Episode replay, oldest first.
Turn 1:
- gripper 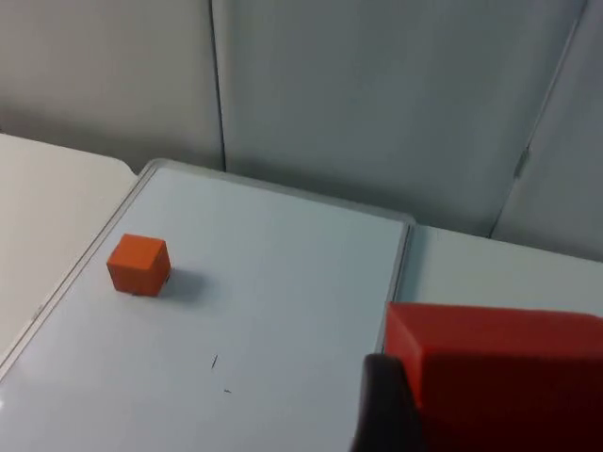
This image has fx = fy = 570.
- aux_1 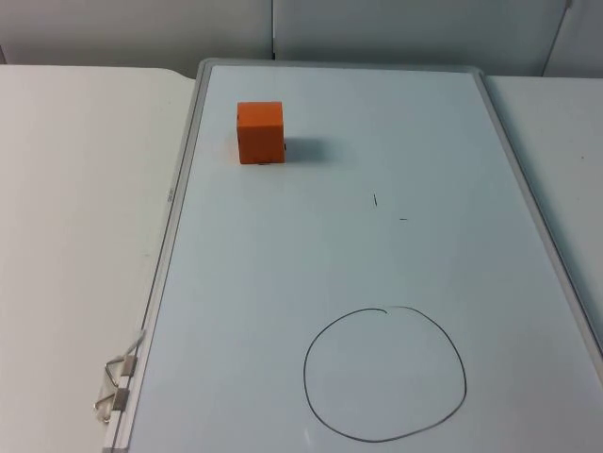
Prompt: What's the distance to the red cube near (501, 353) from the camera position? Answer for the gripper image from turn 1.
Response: 9.7 cm

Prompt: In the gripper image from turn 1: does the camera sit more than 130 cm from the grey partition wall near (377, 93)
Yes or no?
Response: no

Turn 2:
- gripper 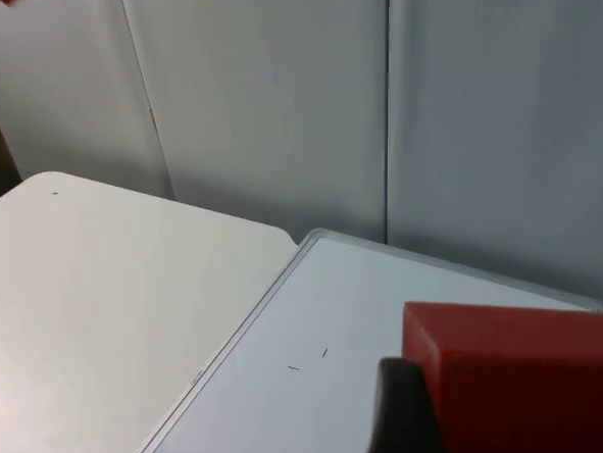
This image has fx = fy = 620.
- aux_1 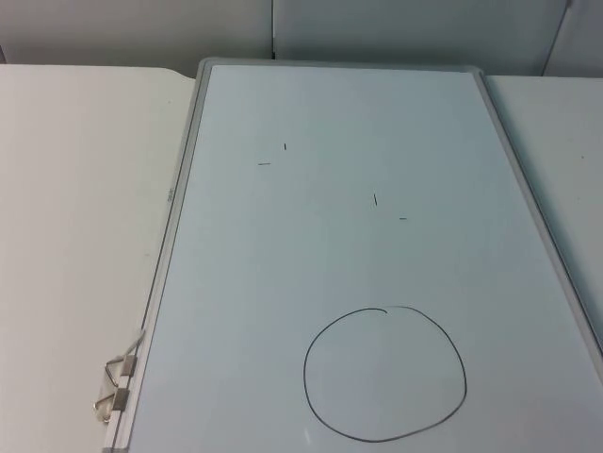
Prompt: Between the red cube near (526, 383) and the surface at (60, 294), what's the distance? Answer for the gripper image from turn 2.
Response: 83.9 cm

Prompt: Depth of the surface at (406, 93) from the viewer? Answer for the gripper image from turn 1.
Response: 68.8 cm

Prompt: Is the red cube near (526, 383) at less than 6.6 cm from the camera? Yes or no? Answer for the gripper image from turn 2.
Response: no

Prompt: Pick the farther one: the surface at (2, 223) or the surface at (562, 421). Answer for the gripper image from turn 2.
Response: the surface at (2, 223)

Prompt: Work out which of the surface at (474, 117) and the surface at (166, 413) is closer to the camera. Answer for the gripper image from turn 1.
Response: the surface at (166, 413)

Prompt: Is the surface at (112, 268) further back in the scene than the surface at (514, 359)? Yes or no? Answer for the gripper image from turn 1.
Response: yes

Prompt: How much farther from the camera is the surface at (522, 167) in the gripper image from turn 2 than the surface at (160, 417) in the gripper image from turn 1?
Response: 14.1 cm

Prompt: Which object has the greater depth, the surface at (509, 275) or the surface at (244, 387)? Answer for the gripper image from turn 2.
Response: the surface at (509, 275)

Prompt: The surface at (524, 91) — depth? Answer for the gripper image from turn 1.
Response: 64.4 cm

